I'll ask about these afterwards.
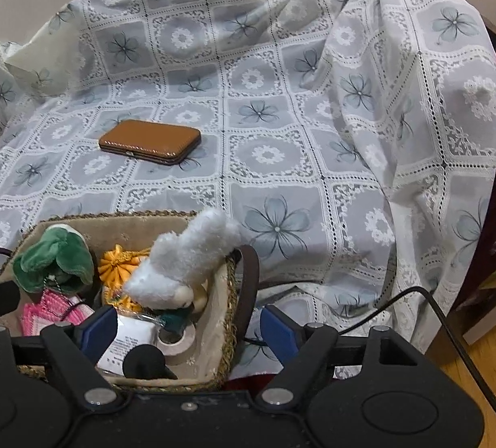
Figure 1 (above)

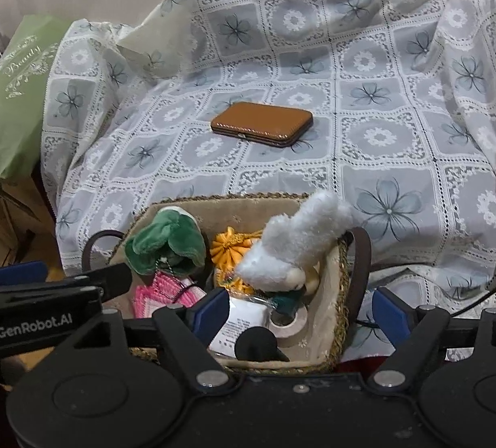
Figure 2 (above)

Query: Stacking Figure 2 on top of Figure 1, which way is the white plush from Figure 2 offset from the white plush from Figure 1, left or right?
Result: right
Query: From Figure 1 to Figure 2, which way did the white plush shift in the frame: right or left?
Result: right
